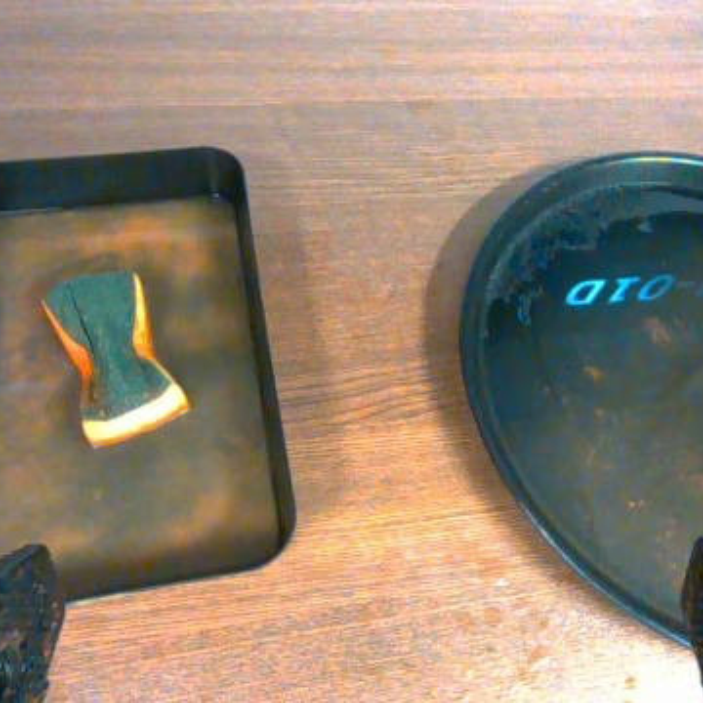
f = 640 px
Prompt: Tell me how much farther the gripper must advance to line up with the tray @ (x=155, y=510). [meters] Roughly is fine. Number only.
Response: 0.19

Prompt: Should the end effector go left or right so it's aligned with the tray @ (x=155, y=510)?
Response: left

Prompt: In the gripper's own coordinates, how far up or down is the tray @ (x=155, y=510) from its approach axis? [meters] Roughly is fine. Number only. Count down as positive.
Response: 0.15

